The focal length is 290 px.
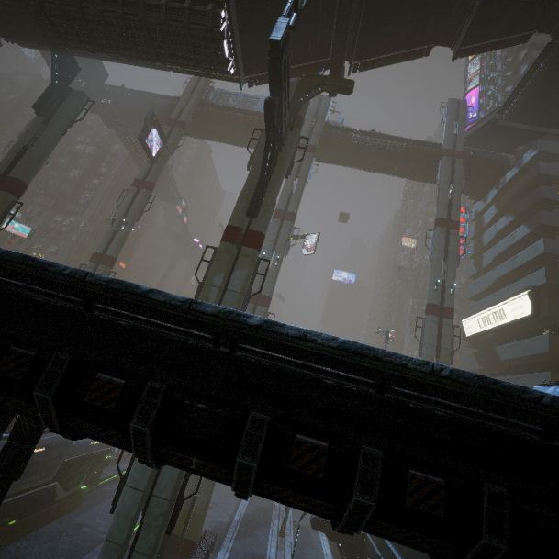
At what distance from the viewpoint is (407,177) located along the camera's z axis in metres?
38.1

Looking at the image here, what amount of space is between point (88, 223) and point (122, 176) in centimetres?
1208

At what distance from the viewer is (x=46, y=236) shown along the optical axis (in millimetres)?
52859

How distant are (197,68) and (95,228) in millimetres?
47294

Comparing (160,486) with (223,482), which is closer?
(223,482)

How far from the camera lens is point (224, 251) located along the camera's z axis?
1560 cm

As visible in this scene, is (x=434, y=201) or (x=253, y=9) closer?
(x=253, y=9)

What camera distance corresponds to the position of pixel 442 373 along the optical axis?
2.78m

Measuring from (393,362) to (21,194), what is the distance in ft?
78.5

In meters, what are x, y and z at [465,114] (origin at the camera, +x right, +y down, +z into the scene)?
(21.15, -18.75, 33.65)

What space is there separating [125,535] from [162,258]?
246 ft

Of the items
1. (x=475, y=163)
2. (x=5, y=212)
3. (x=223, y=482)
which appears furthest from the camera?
(x=475, y=163)

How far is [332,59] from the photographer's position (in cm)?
1852

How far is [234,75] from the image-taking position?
62.8ft

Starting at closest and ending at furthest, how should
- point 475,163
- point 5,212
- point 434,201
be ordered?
point 5,212
point 475,163
point 434,201

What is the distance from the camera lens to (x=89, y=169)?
55.9 metres

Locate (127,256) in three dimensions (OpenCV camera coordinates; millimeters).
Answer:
(-34017, -5111, 65586)

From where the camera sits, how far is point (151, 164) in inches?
1251

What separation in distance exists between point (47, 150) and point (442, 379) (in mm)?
25308

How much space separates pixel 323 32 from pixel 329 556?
132ft

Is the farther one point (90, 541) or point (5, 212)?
point (90, 541)

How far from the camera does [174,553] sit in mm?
19200

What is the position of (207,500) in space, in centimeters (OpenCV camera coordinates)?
(-502, 1550, 2035)
